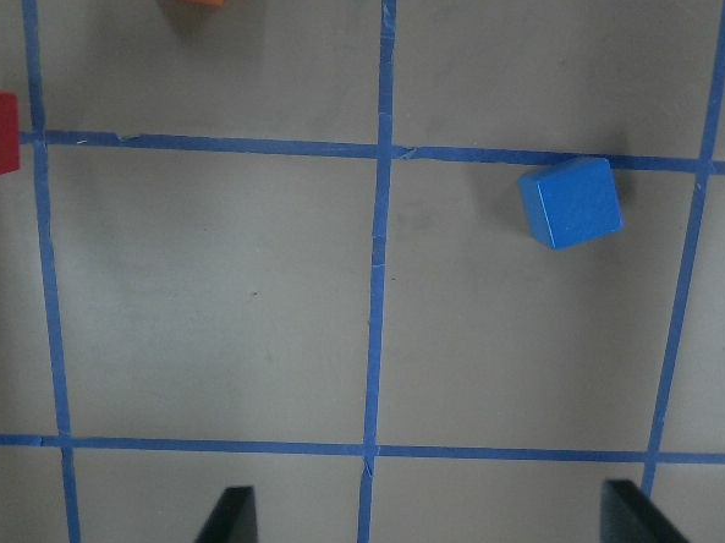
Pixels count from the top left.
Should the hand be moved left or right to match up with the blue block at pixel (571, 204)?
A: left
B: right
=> B
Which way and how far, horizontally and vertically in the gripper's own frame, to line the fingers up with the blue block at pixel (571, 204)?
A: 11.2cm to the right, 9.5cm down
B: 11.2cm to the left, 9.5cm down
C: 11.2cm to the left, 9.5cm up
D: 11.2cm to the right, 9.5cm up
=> D
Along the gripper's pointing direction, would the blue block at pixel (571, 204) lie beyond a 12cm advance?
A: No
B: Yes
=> B
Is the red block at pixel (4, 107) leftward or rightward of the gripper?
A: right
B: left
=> B
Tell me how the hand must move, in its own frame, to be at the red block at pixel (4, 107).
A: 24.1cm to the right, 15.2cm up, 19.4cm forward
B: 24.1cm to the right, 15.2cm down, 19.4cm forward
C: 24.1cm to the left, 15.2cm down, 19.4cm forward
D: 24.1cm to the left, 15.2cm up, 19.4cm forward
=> D
